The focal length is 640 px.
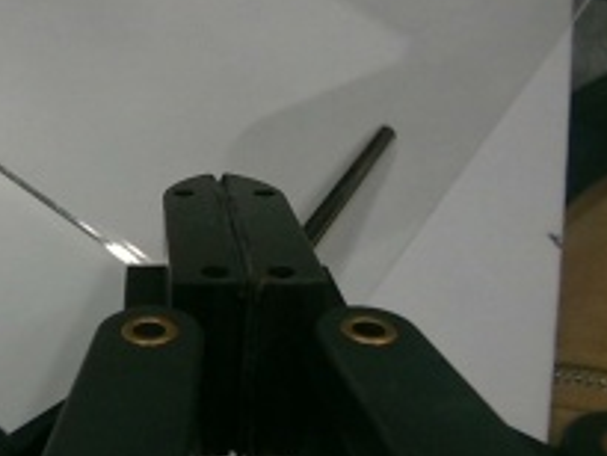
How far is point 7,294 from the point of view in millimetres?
110

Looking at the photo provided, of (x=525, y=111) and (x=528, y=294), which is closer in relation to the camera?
(x=528, y=294)

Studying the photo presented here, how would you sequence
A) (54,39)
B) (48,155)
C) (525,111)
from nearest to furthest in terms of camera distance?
(48,155)
(54,39)
(525,111)

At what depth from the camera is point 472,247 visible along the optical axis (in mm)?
150

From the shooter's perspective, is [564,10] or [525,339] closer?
[525,339]

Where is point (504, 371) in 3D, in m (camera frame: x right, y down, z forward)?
(0.038, 0.028, 0.133)

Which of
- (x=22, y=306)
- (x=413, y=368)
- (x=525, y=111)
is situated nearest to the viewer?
(x=413, y=368)

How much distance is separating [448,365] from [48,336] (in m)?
0.070

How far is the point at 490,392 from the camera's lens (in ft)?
0.422

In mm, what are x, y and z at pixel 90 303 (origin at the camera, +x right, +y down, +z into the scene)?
(-40, 14, 114)

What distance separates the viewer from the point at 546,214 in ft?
0.532

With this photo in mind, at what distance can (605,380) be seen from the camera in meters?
0.191

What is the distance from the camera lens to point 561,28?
21.3 centimetres

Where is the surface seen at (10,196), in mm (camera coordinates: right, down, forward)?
(-59, -7, 122)

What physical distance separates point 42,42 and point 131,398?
0.120 meters

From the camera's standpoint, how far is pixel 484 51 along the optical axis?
19.6 centimetres

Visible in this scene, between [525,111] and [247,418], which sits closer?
[247,418]

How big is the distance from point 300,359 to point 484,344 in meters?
0.062

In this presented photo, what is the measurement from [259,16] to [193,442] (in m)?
0.143

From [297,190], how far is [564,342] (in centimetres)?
10.4

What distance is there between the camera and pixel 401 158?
0.529 ft

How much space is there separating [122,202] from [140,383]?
7.0 cm

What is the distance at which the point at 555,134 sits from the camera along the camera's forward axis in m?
0.181
